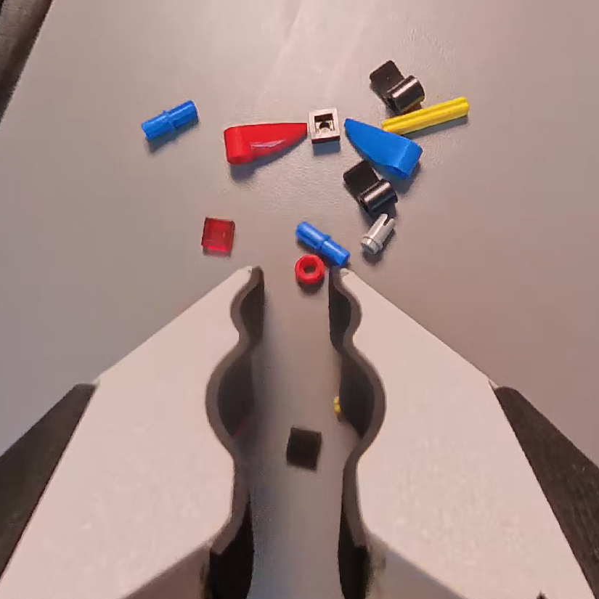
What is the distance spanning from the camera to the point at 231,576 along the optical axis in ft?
0.236

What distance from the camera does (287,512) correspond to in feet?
0.485

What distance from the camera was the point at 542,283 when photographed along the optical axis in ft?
0.500

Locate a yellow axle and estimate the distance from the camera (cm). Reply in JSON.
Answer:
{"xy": [423, 116], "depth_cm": 15.8}

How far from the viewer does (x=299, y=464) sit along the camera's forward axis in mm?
149

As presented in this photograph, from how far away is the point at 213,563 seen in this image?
6.7cm

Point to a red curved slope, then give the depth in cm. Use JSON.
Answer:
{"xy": [262, 141], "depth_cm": 15.9}

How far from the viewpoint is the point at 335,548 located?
145 mm

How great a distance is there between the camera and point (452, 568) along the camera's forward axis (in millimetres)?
66

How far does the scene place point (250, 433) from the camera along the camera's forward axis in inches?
5.98

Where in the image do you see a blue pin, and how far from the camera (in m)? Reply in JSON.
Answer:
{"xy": [322, 242], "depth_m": 0.154}

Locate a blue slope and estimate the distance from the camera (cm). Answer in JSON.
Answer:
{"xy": [388, 147], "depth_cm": 15.5}
